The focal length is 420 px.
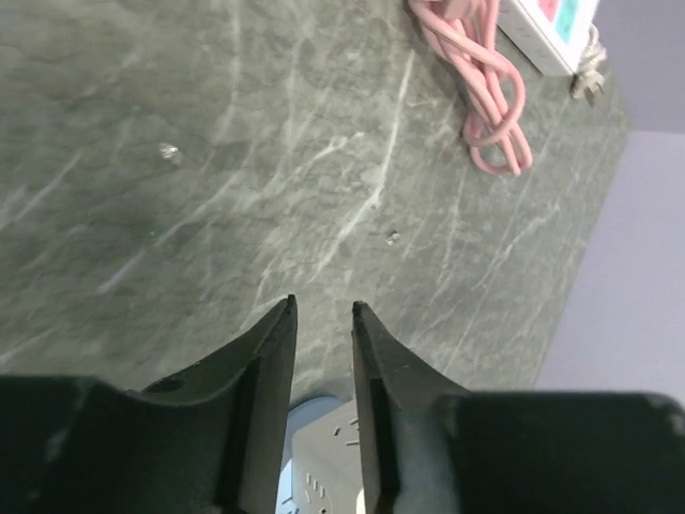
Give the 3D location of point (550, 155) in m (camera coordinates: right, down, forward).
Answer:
(0.249, -0.123, 0.494)

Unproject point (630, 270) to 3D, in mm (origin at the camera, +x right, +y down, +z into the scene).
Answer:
(510, 19, 729)

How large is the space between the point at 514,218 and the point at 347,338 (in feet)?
0.88

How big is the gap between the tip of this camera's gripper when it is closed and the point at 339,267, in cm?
13.3

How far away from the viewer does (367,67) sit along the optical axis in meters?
0.24

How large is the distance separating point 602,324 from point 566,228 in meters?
0.24

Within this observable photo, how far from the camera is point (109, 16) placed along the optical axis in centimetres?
14.9

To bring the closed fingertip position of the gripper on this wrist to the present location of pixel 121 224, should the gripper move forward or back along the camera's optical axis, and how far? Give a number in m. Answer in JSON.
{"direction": "forward", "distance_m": 0.025}

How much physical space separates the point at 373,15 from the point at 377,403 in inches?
9.20

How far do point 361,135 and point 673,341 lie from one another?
0.71 meters

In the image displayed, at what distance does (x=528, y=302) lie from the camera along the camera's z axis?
602 millimetres

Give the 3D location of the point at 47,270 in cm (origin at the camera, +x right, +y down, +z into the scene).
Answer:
(-11.3, 0.4, 16.0)

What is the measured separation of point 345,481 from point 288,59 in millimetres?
222

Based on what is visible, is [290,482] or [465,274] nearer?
[290,482]

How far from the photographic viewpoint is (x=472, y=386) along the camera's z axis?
542 mm

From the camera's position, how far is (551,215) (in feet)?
1.84

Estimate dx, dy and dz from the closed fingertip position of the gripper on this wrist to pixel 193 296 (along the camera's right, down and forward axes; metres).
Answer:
(-0.068, 0.000, 0.059)

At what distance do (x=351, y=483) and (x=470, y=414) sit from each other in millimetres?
218

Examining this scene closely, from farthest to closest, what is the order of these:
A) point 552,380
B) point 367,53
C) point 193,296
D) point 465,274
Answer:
point 552,380 > point 465,274 > point 367,53 > point 193,296

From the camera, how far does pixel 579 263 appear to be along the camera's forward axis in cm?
75.5

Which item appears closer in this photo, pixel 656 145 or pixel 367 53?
pixel 367 53

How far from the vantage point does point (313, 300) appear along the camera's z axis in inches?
10.74

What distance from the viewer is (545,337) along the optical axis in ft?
2.42

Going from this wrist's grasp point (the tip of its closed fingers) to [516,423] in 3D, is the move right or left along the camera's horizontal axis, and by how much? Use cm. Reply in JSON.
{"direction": "right", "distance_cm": 1.9}

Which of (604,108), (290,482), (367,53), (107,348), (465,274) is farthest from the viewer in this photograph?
(604,108)

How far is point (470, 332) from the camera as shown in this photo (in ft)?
1.57

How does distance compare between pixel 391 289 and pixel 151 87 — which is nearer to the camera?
pixel 151 87
